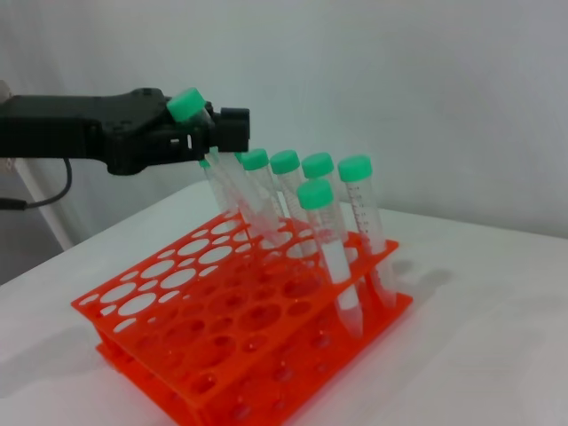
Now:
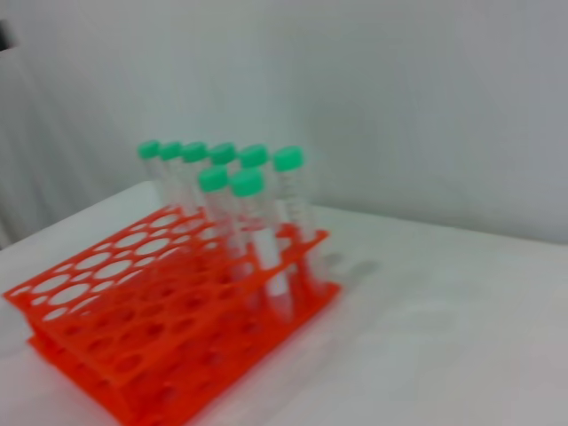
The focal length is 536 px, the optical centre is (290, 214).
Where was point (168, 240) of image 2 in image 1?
[230, 249]
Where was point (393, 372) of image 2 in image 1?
[475, 394]
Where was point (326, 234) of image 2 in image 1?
[396, 245]
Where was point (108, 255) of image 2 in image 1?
[172, 262]
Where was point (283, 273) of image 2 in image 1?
[353, 287]
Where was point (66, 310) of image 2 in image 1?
[135, 321]
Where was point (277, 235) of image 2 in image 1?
[344, 245]
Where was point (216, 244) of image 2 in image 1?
[279, 254]
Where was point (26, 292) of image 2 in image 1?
[94, 301]
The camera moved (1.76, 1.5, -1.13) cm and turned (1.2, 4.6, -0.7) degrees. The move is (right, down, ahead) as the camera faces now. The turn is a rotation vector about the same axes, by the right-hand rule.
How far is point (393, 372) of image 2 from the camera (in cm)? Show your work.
Match in image 1: (475, 394)
Lens distortion: small
Without the rotation = (475, 394) rotated by (-1.2, -4.6, 0.7) degrees = (427, 404)
Parallax in x = 427 - 393 = 34 px
Pixels from centre = 427 - 290 = 137 px
Depth = (focal length * move right - pixels from centre * move ahead) / parallax = (536 * 1.76 - 137 * (-1.13)) / 34 = (943.36 - (-154.81)) / 34 = 1098.17 / 34 = 32.3 cm
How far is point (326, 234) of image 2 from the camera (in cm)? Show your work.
Match in image 1: (396, 245)
Lens distortion: small
Without the rotation = (396, 245) rotated by (-1.2, -4.6, 0.7) degrees = (352, 257)
Parallax in x = 352 - 326 = 26 px
Pixels from centre = 352 - 290 = 62 px
Depth = (focal length * move right - pixels from centre * move ahead) / parallax = (536 * 1.76 - 62 * (-1.13)) / 26 = (943.36 - (-70.06)) / 26 = 1013.42 / 26 = 39.0 cm
